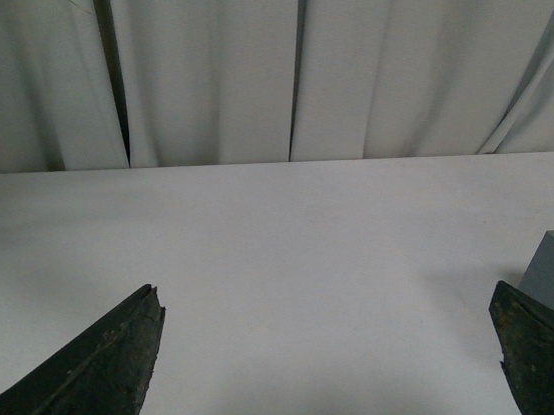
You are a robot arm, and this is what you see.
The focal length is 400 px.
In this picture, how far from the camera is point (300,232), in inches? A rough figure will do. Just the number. 17
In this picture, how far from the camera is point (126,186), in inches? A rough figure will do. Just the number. 20
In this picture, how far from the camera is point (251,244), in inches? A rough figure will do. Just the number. 16
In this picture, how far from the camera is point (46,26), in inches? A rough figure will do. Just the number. 17
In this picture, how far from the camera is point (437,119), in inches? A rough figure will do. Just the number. 22
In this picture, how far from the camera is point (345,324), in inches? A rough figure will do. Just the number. 13
